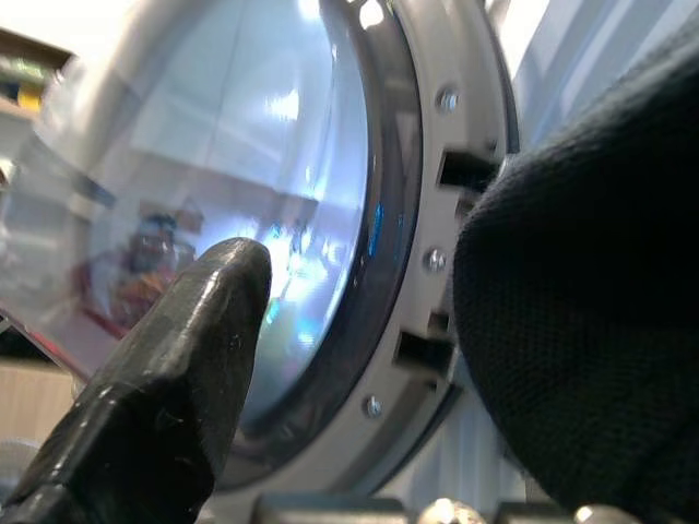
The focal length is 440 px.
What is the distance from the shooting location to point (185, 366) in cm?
6.3

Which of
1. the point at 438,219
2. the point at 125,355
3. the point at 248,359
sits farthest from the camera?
the point at 438,219

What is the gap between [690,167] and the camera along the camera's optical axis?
0.082m

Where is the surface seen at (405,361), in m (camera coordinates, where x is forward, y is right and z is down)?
(0.190, 0.024, 0.045)

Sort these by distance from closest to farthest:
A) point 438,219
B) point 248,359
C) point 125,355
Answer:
point 125,355
point 248,359
point 438,219

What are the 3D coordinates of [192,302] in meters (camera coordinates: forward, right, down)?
(0.068, -0.024, 0.007)

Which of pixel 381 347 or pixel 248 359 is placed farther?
pixel 381 347

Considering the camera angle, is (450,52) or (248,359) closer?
(248,359)

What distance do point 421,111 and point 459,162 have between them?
0.030 metres

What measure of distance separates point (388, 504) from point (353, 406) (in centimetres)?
15.7

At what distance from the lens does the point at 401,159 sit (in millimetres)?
195

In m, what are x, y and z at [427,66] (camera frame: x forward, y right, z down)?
(0.209, 0.037, -0.090)

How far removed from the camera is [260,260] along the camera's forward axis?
0.090 metres

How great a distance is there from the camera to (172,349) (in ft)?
0.200

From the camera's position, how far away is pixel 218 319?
0.070 meters

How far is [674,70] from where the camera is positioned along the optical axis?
77 mm

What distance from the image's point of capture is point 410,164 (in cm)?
19.2

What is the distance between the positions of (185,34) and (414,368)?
33.4cm

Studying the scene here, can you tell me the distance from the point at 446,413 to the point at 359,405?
0.130ft

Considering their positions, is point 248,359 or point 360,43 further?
point 360,43

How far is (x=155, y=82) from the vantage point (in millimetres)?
377

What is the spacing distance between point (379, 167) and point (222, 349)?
148mm
